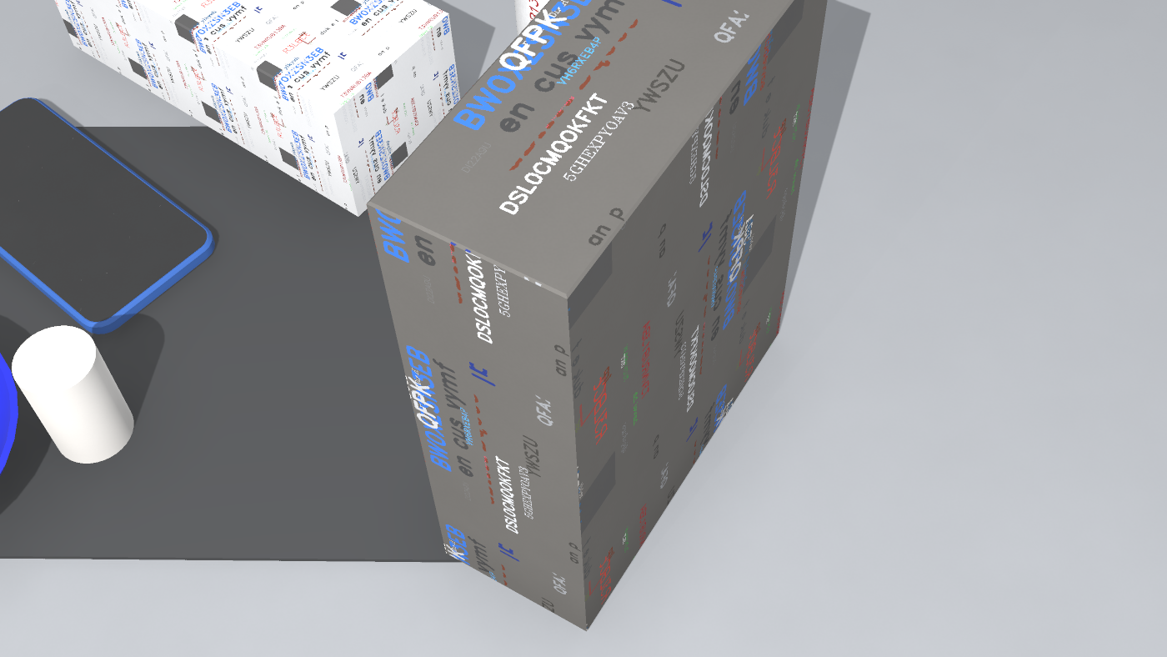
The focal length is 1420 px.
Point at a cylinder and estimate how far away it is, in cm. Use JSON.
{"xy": [73, 393], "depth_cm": 55.4}
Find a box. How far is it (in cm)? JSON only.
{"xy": [594, 273], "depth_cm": 38.1}
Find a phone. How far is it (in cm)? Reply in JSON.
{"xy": [87, 221], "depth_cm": 65.9}
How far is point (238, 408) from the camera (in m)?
0.606
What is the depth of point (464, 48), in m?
0.734
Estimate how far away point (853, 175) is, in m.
0.677
